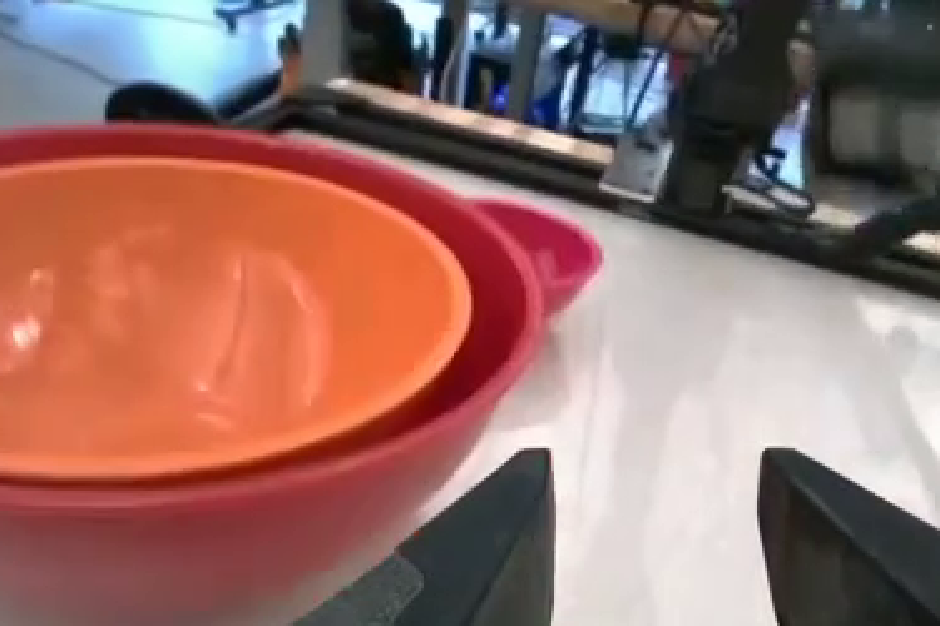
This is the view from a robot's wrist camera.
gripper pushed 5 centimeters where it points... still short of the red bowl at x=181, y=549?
yes
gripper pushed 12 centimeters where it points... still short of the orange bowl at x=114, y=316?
yes
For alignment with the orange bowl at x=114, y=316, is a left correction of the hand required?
yes
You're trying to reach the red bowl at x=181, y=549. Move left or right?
left
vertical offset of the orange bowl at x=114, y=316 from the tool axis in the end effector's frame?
4.8 centimeters down
